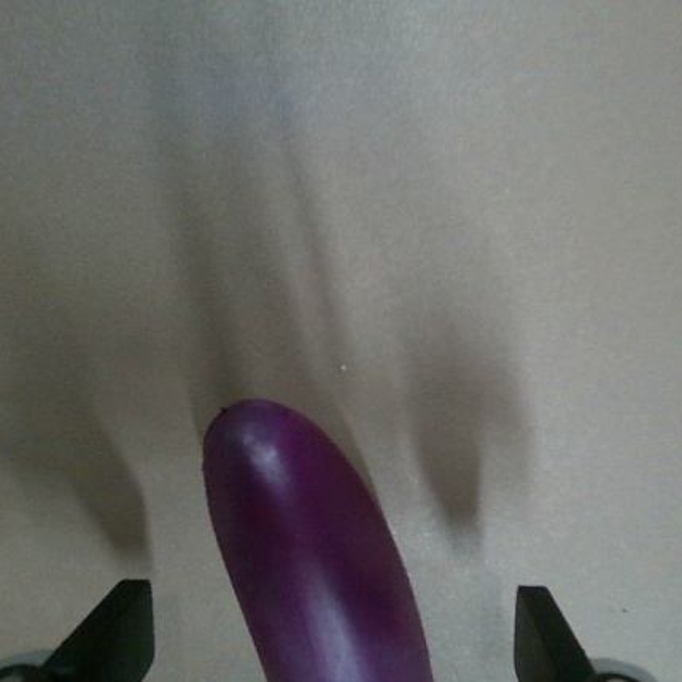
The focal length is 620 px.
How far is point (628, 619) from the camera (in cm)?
18.0
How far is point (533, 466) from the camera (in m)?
0.165
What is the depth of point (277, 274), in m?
0.148
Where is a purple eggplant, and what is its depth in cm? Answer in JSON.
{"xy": [317, 573], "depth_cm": 13.3}
